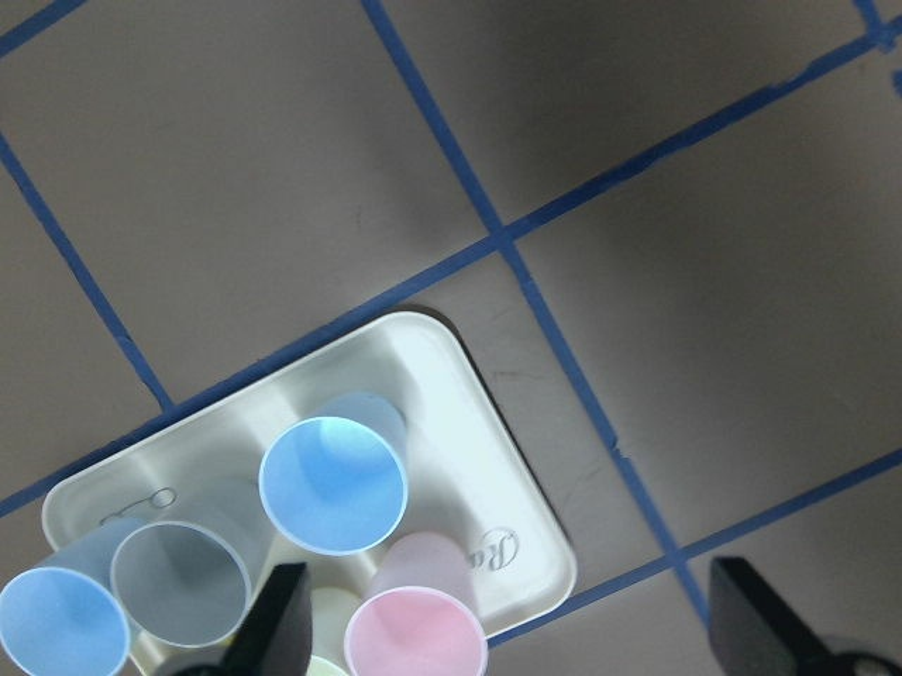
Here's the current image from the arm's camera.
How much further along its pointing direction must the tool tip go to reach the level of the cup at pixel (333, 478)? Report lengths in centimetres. Roughly 21.7 cm.
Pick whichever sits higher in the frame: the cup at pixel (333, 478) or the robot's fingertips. The cup at pixel (333, 478).
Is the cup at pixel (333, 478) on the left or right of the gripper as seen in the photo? Left.
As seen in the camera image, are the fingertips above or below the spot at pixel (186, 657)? Above.
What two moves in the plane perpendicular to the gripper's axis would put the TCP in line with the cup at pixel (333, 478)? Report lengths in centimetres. Left 8.3 cm; down 4.6 cm.
